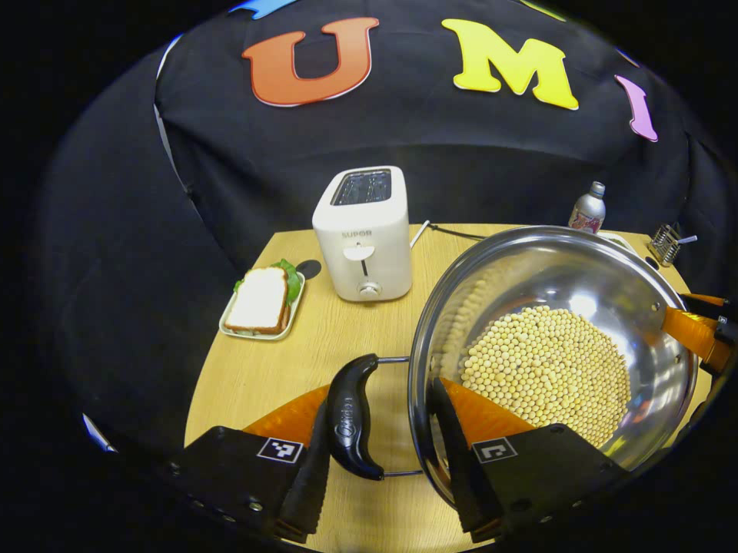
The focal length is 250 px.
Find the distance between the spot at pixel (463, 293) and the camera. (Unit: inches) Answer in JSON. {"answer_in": 6.2}
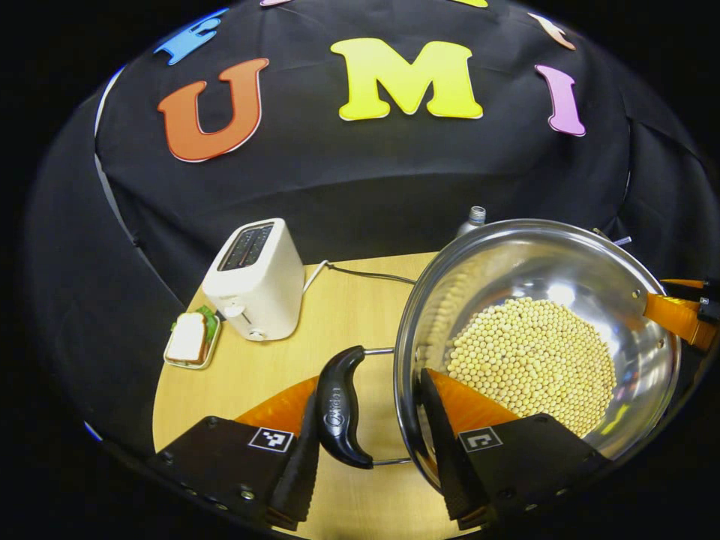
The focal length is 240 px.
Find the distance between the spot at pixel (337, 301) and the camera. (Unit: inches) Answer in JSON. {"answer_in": 18.2}
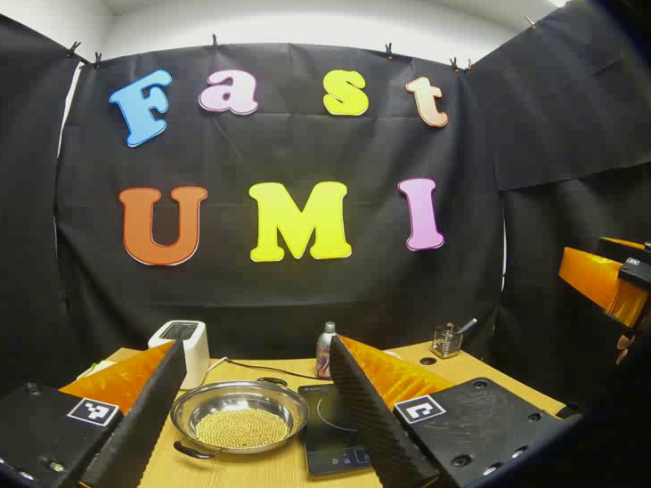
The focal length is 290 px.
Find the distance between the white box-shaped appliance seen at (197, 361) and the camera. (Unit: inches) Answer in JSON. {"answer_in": 22.4}
